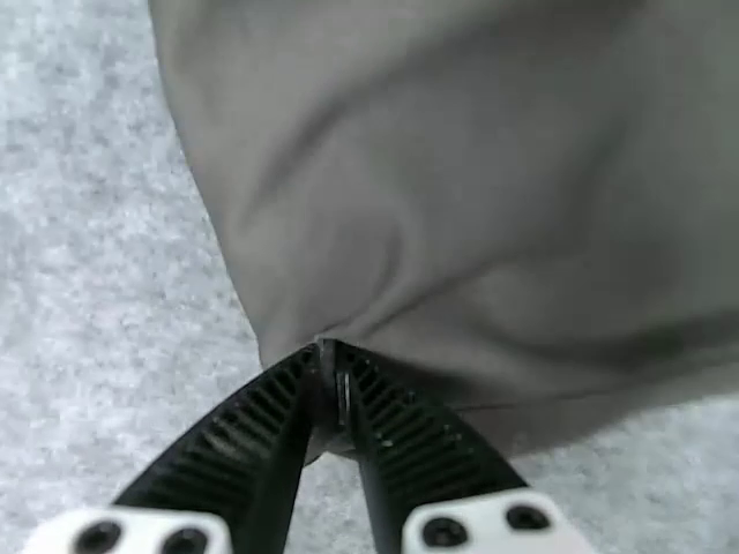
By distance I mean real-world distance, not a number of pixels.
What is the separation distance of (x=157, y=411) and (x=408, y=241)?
0.323 ft

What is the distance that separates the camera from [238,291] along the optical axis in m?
0.159

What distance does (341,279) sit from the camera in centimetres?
14.9

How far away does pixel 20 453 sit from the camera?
0.563ft

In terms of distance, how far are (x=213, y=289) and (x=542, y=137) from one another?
0.347 feet

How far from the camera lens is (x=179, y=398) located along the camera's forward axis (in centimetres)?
17.0

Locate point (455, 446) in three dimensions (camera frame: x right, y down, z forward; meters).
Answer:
(0.017, 0.031, 0.092)

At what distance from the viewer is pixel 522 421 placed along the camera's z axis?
0.155 metres

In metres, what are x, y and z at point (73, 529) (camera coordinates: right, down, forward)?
(-0.038, 0.035, 0.071)

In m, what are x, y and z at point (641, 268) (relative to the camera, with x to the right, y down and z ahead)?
(0.081, -0.001, 0.150)

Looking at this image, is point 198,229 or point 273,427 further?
point 198,229

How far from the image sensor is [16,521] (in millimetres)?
176

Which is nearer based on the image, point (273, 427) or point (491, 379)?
point (273, 427)

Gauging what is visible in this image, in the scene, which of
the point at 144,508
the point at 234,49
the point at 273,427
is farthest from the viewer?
the point at 234,49

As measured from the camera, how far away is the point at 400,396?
0.108 m

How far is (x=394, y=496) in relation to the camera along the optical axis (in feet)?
0.271

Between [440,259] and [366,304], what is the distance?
0.024 meters

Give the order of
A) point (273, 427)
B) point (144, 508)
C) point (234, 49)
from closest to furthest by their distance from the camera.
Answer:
point (144, 508), point (273, 427), point (234, 49)

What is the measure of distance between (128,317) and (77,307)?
0.015m

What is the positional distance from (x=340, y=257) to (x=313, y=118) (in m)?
0.038

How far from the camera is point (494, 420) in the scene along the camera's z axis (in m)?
0.155

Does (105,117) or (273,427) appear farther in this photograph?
(105,117)

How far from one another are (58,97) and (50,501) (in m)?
0.130
